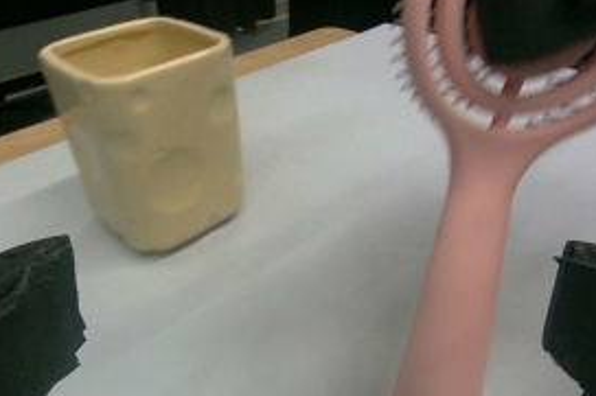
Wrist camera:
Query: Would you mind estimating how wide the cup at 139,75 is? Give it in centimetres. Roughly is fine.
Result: 9 cm.
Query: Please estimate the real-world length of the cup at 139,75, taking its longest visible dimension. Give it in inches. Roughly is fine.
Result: 5 in.
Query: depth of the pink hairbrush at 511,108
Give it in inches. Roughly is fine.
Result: 5 in.
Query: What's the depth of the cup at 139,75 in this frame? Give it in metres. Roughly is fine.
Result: 0.22 m.
